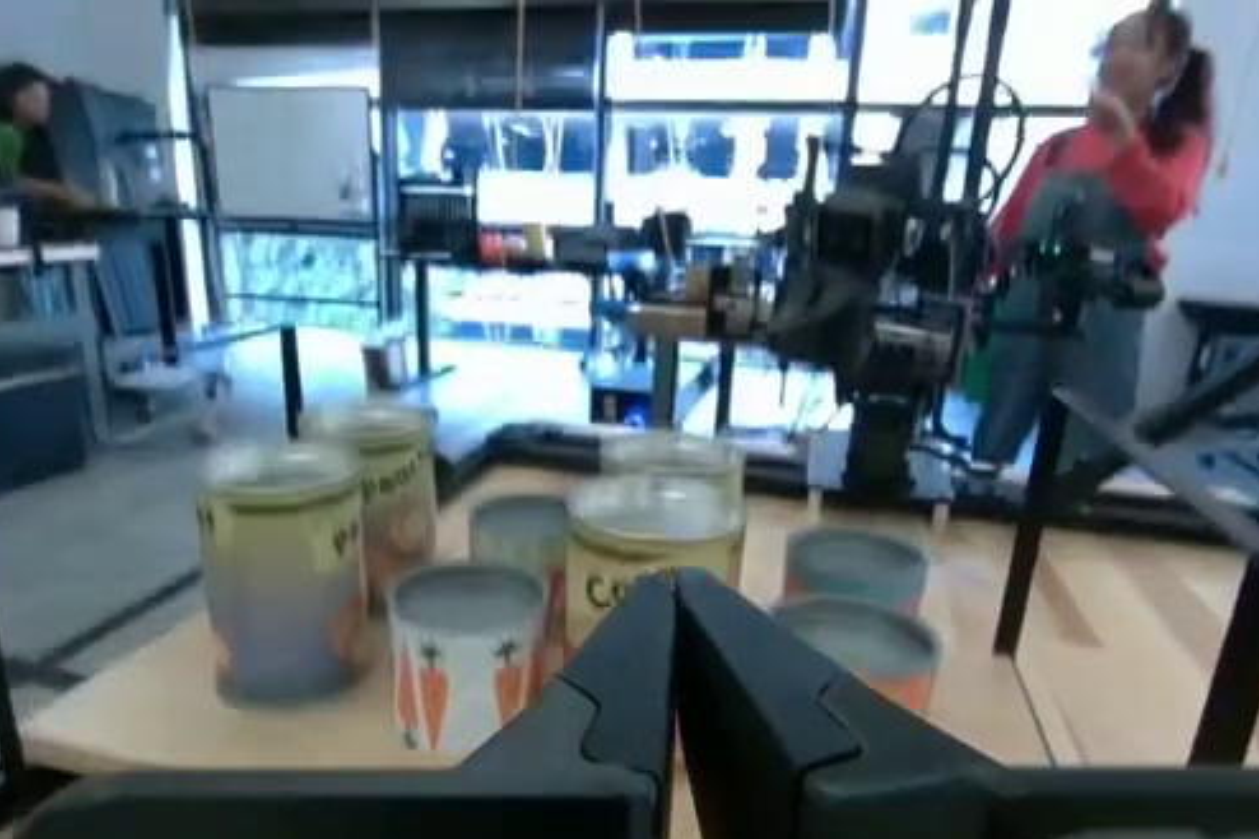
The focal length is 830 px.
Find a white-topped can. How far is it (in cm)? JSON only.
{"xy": [281, 501], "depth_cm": 31.5}
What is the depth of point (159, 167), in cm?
415.8
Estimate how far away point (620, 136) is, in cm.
411.2
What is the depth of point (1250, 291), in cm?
355.8
